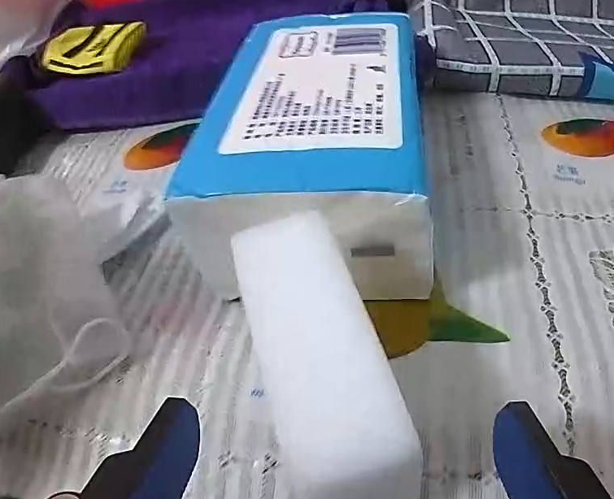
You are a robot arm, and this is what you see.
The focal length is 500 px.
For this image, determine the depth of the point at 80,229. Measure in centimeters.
The camera sees the point at 80,229 at a depth of 20.9 centimeters.
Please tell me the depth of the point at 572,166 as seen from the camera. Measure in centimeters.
The depth of the point at 572,166 is 22.9 centimeters.
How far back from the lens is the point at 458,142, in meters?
The estimated depth of the point at 458,142 from the camera is 0.253 meters.
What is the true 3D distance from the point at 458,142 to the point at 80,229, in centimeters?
Measured in 3D, the distance from the point at 458,142 to the point at 80,229 is 19.2 centimeters.
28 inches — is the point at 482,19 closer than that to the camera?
yes
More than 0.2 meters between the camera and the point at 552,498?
no
